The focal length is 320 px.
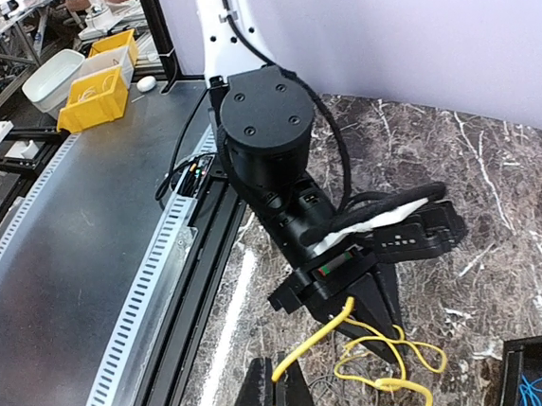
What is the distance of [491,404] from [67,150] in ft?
2.940

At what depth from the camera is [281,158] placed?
188 mm

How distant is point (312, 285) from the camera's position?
0.200 meters

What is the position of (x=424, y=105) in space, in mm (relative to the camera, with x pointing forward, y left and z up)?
(640, -337, 215)

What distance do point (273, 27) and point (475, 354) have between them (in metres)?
0.657

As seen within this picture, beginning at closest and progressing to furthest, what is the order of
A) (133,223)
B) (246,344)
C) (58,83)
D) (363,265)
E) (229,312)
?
1. (363,265)
2. (246,344)
3. (229,312)
4. (133,223)
5. (58,83)

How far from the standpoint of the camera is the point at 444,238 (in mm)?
147

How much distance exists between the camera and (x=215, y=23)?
247 mm

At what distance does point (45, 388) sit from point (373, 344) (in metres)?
0.451

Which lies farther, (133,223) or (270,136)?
(133,223)

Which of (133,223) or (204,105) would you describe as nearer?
(133,223)

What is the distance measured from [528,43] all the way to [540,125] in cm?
22.4

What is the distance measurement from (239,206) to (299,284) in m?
0.308

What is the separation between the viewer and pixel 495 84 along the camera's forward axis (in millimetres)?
542

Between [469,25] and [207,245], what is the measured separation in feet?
1.996

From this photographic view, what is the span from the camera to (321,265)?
206 mm

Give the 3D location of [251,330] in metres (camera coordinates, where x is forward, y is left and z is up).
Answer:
(0.379, 0.024, -0.157)

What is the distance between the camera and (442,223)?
0.489 feet

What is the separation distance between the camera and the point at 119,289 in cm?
42.6

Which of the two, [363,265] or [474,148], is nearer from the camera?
[363,265]

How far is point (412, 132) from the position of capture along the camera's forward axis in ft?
1.801

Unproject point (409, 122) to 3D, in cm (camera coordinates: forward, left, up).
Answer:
(56.5, -26.3, 15.3)

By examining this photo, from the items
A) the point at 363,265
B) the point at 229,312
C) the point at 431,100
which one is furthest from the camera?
the point at 431,100
